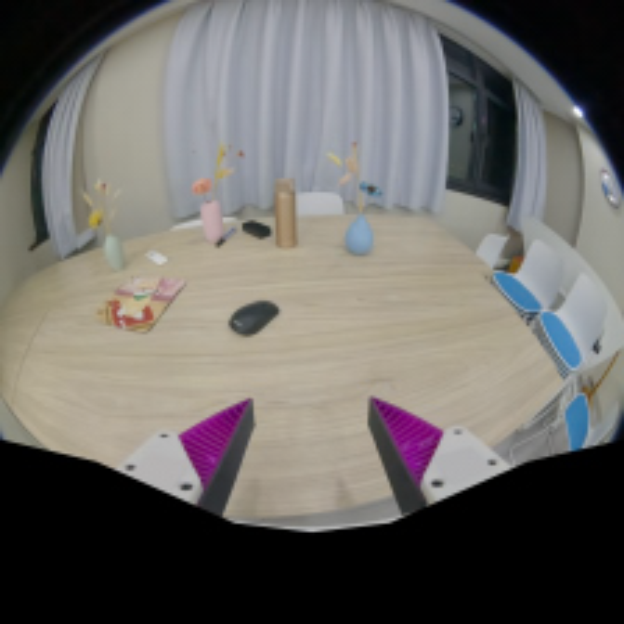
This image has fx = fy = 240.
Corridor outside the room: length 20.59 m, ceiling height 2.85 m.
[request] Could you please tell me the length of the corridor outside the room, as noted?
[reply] 20.59 m
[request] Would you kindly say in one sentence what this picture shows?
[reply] A fisheye view shows a gripper with two purple-lined fingers in front of a light wooden table holding vases of flowers and a few small items, with curtains and chairs around the room.
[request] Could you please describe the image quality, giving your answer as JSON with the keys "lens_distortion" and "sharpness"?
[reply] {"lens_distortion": "strong fisheye curvature", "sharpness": "slightly soft"}
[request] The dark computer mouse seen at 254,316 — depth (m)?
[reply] 0.457
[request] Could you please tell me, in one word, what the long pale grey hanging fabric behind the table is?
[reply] Curtain
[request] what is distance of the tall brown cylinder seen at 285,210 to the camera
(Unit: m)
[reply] 0.657
